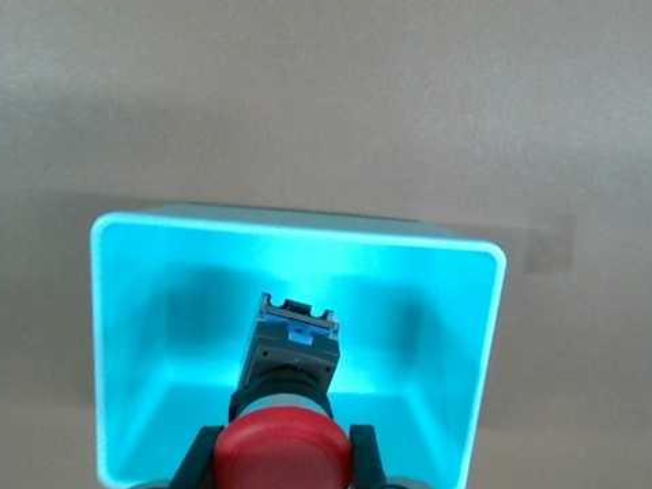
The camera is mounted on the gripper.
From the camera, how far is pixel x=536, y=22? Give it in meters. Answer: Somewhere near 0.234m.
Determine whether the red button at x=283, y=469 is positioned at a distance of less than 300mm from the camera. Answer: yes
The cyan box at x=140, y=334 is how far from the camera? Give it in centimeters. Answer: It's roughly 22.3cm from the lens.
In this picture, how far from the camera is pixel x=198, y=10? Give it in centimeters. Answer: Approximately 22.5cm.
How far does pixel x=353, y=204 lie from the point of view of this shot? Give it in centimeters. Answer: It's 24.9cm away.
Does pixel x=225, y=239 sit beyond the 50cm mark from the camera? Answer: no
